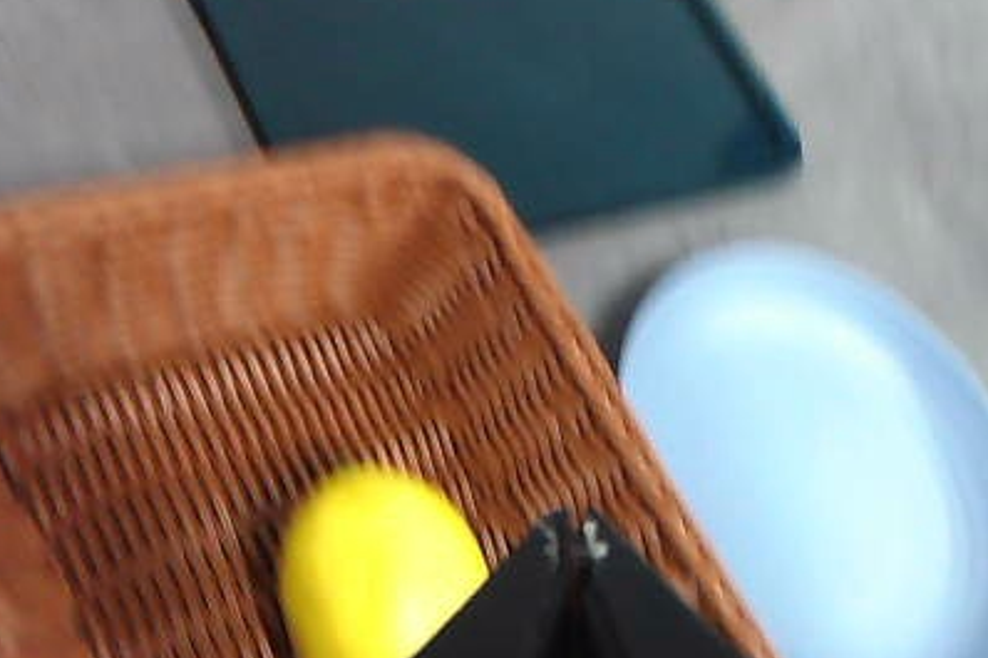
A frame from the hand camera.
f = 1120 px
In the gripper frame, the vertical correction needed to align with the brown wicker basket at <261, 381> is 7.4 cm down.
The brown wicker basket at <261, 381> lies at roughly 36.5 cm from the camera.
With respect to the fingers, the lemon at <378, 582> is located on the left.
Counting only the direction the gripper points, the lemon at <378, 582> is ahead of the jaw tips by 13.7 cm.
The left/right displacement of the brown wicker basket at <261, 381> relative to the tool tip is 10.1 cm left.
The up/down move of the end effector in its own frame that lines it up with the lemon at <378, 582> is 9.5 cm down.
